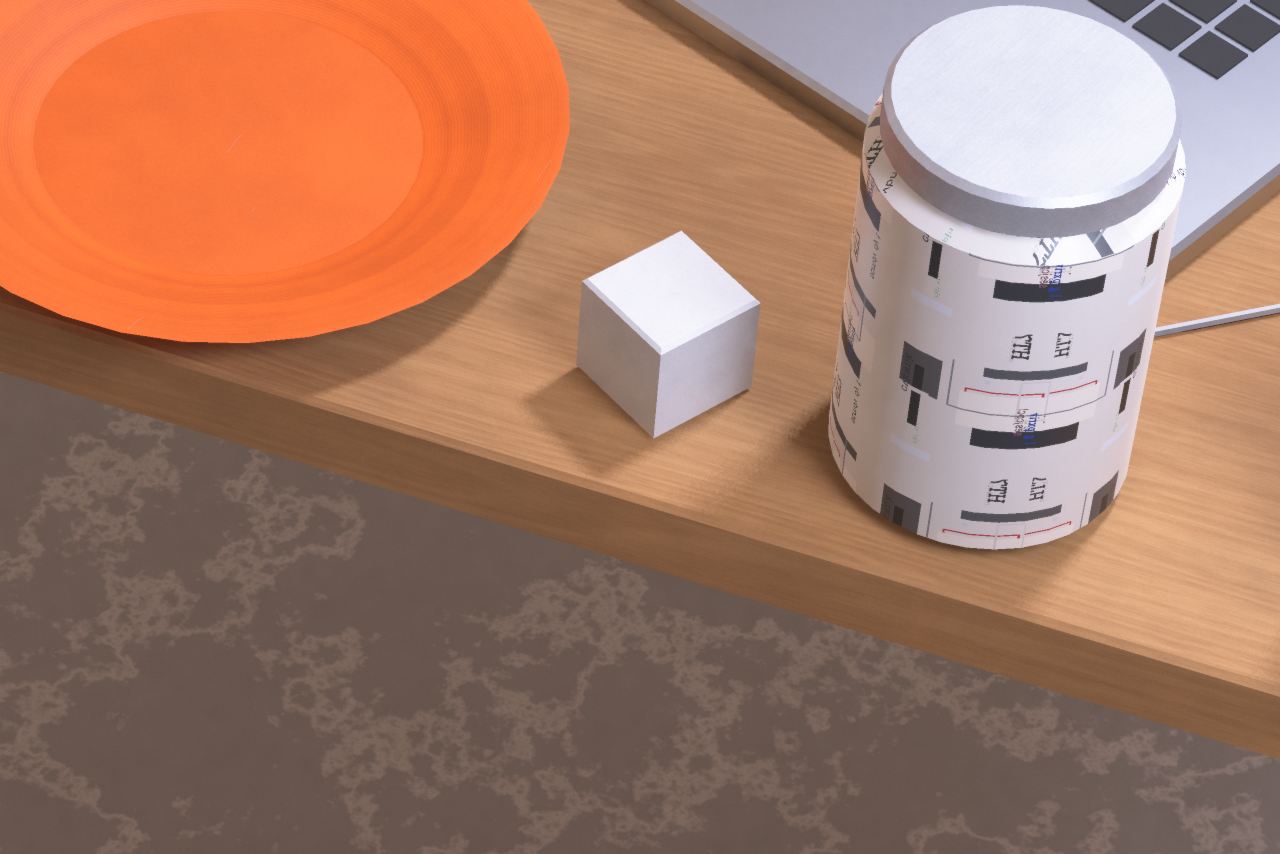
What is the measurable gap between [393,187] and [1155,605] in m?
0.28

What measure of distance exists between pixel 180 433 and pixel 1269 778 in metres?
0.63

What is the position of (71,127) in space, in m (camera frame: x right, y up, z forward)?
(-0.177, 0.093, 1.437)

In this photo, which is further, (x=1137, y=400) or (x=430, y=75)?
(x=430, y=75)

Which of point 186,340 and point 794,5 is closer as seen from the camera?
point 186,340

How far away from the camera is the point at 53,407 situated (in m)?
2.59

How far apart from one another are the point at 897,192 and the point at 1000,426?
7.8 centimetres

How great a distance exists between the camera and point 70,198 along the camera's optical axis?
1.42m

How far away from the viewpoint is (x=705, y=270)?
136.1 cm

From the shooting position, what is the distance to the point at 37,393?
259.6cm

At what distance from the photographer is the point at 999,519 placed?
1324 mm

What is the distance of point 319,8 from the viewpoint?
1479 millimetres

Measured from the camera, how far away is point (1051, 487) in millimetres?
1318

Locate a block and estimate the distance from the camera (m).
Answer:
(667, 333), 1.342 m

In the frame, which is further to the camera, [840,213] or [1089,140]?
[840,213]

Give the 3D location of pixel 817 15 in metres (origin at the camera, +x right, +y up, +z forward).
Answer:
(0.057, 0.132, 1.482)

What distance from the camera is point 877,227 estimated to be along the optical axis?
127.6 centimetres

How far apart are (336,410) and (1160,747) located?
3.841 ft
